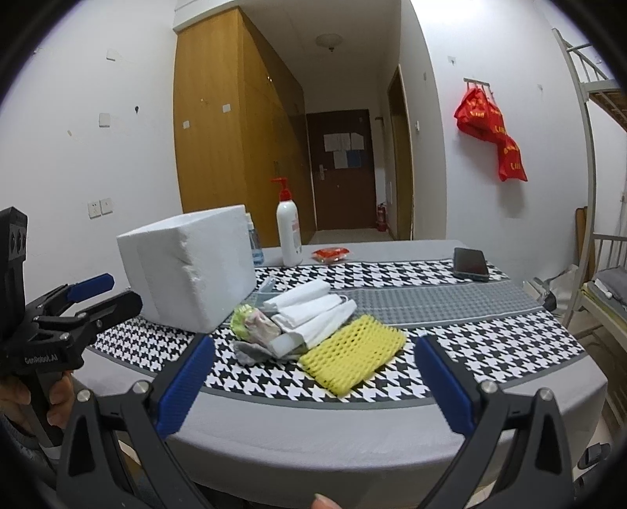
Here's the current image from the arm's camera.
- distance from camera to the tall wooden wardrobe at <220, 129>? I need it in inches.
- 55 inches
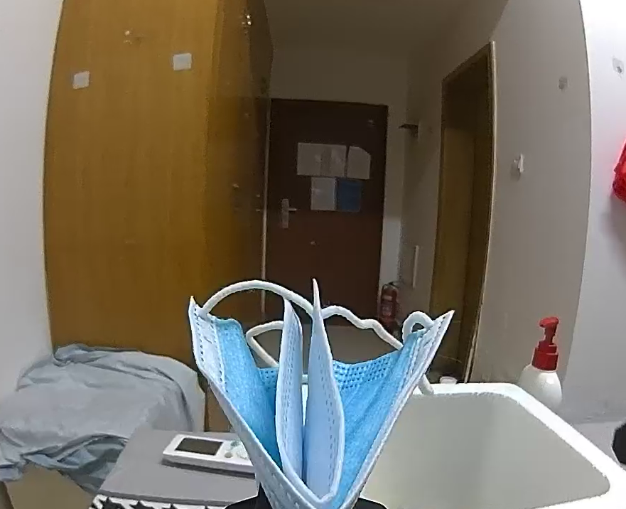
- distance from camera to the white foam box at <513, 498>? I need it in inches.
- 10 inches
